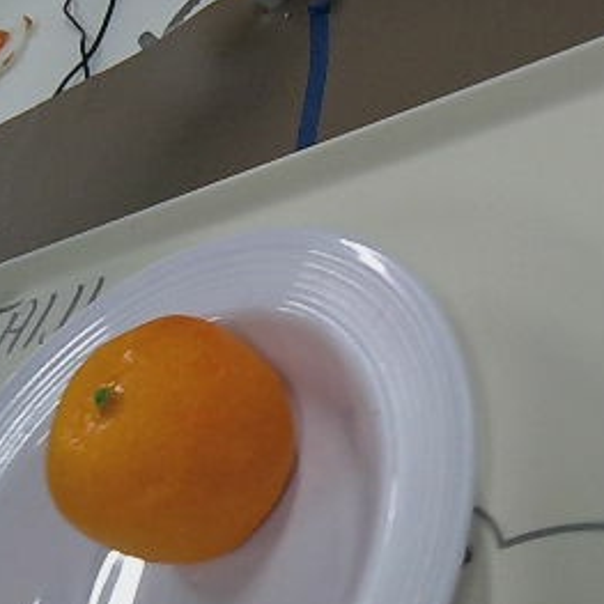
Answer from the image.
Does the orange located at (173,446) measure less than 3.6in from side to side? Yes.
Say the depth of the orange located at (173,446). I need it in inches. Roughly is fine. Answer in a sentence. The scene depth at the orange located at (173,446) is 12in.
